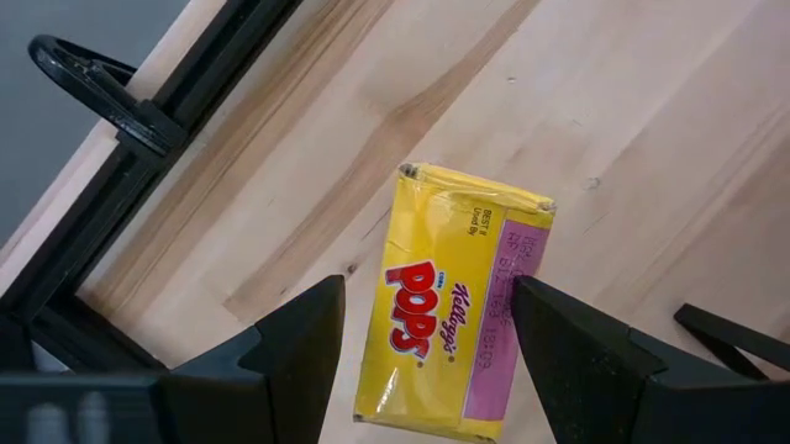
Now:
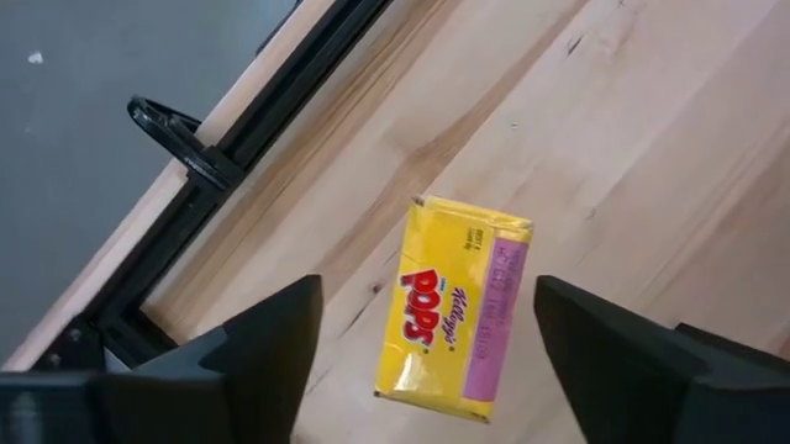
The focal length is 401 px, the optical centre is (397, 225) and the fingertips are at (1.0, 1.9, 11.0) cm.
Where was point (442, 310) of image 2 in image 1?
[439, 312]
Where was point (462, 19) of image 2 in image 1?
out of view
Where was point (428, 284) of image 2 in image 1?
[423, 280]
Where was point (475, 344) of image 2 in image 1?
[479, 351]
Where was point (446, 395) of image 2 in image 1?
[444, 416]
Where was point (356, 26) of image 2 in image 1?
out of view
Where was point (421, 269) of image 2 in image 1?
[413, 261]
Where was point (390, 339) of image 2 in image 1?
[374, 353]
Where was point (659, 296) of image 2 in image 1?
[664, 275]
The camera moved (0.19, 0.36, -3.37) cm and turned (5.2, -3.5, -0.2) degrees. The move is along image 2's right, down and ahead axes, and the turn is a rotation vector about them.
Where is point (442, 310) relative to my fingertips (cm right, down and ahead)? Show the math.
In image 1: (439, 312)
Lens distortion: small
Without the rotation = (439, 312) rotated by (-5.2, 3.5, 0.2) degrees = (465, 352)
Disparity in y = 352 - 310 = 42 px
Pixels from centre = 352 - 225 = 127 px
Depth = (focal length · move down - pixels from centre · move ahead) / disparity = (401 · 0.36 - 127 · (-3.37)) / 42 = (144.36 - (-427.99)) / 42 = 572.35 / 42 = 13.6 cm
Right of the camera = (x - centre x) · depth / focal length = (442 - 397) · 13.6 / 401 = 1.5 cm
Down from the camera = (y - centre y) · depth / focal length = (310 - 225) · 13.6 / 401 = 2.9 cm
From the fingertips = (right, down, depth) - fingertips = (1.5, 2.9, 13.6) - (1.0, 1.9, 11.0) = (0.5, 1.0, 2.6) cm
Is that point where the fingertips would close? no
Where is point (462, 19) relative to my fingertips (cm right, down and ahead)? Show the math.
In image 1: out of view, so can't triangulate
Depth ≈ 25.4 cm
Right of the camera ≈ 4.1 cm
Down from the camera ≈ -13.2 cm
From the fingertips = (right, down, depth) - fingertips = (4.1, -13.2, 25.4) - (1.0, 1.9, 11.0) = (3.1, -15.1, 14.4) cm
Is that point where the fingertips would close? no
